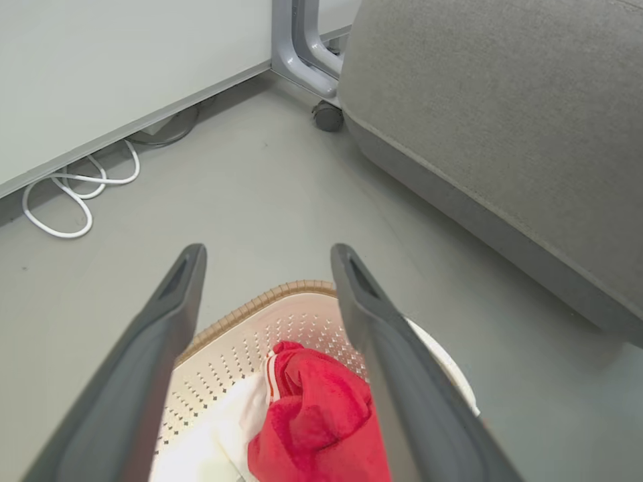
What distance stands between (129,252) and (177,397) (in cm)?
26.4

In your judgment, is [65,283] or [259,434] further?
[65,283]

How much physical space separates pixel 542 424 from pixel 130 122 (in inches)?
27.28

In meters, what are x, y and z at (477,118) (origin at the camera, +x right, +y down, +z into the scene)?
(0.165, -0.131, 0.367)

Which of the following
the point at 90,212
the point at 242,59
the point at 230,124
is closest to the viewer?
the point at 90,212

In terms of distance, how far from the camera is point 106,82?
0.419 metres

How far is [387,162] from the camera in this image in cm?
51.5

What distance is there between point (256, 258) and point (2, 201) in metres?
0.441

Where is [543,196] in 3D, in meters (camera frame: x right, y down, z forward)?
(0.228, -0.046, 0.364)

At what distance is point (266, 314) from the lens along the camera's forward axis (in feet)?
0.962

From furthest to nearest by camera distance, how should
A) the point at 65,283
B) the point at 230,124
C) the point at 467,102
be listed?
the point at 230,124
the point at 65,283
the point at 467,102

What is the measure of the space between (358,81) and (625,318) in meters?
0.412

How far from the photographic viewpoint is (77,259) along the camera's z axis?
0.434 meters

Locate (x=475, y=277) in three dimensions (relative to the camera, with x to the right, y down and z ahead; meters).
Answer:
(0.220, 0.053, 0.507)

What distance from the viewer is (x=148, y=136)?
576mm

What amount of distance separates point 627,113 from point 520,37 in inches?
4.26

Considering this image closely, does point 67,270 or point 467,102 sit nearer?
point 467,102

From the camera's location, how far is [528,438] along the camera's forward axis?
394 millimetres

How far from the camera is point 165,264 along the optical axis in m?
0.451

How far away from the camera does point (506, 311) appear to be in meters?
0.481

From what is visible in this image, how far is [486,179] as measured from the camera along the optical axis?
39.8 centimetres

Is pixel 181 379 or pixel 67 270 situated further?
pixel 67 270

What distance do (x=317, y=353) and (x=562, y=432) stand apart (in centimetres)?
30.8
